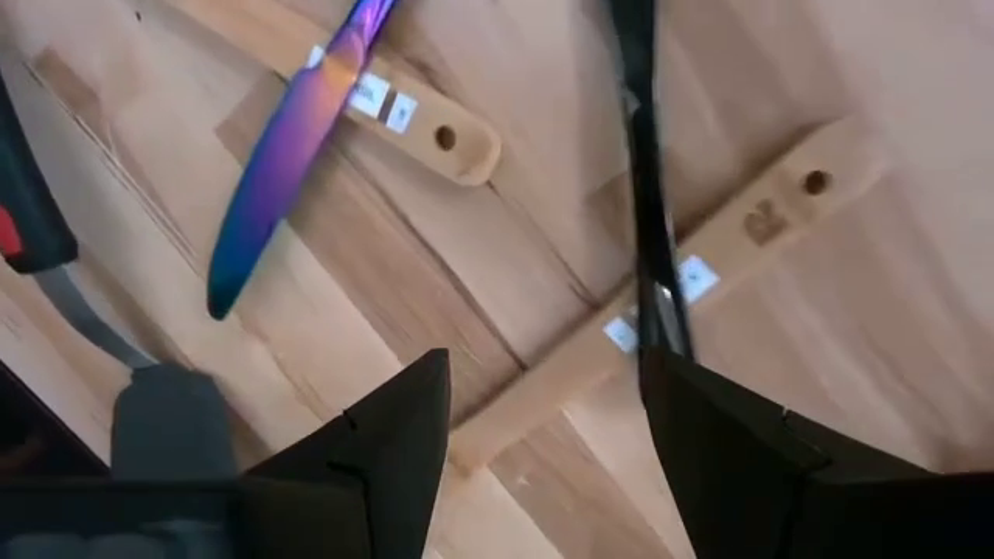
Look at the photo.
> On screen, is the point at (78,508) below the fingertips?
Yes.
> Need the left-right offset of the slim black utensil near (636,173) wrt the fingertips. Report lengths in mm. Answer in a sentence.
Seen from the wrist camera, the slim black utensil near (636,173) is offset from the fingertips by 32 mm right.
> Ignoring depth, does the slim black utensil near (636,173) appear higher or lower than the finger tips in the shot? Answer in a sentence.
The slim black utensil near (636,173) is higher in the shot.
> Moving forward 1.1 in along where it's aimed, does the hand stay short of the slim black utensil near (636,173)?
yes
